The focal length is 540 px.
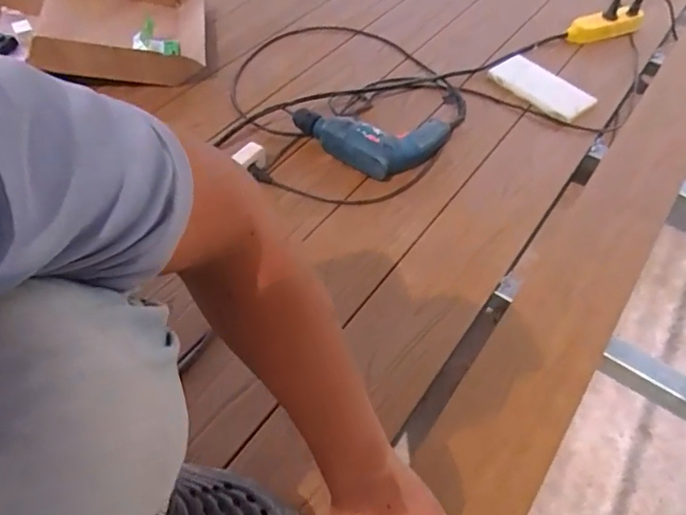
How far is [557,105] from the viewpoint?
104.3 cm

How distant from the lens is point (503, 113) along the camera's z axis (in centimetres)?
104.7

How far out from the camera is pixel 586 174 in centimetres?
96.9

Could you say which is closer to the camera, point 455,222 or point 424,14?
point 455,222

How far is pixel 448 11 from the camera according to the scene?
1.265m

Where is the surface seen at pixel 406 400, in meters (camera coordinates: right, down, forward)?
(0.081, 0.182, 0.694)

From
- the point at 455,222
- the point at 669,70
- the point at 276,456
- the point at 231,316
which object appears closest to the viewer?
the point at 231,316

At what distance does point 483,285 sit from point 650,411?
33.1cm

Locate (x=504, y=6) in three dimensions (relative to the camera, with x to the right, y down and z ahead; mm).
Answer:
(388, -602, 1276)

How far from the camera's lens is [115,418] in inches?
7.41

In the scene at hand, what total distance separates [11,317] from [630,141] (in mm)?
1083

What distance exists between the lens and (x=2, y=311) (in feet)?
0.584

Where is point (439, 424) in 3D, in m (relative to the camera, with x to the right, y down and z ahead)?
(0.118, 0.204, 0.667)

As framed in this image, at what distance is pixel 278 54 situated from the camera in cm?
115.8

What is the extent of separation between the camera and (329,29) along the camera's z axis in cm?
119.9

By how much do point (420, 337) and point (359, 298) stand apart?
101mm

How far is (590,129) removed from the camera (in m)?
1.015

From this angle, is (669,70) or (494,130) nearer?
(494,130)

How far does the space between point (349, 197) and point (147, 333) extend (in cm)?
69.4

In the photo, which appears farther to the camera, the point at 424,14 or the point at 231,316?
the point at 424,14

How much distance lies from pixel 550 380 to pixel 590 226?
314mm

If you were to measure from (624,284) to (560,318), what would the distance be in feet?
0.453

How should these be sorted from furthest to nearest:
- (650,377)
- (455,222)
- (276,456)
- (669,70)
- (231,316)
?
(669,70)
(455,222)
(650,377)
(276,456)
(231,316)
